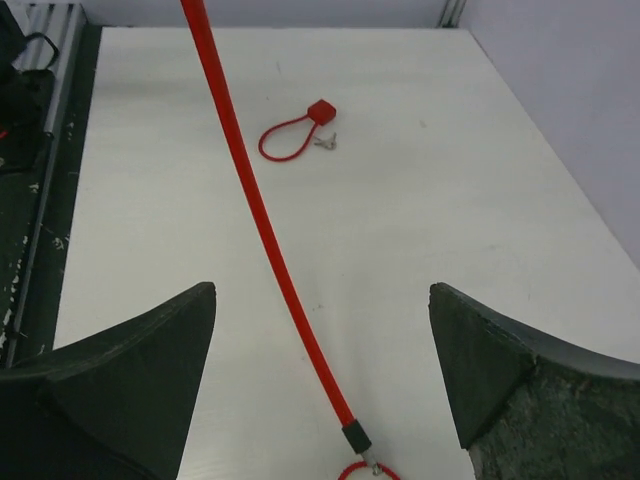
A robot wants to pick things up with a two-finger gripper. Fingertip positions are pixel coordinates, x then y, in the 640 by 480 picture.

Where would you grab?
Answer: [[293, 116], [347, 115]]

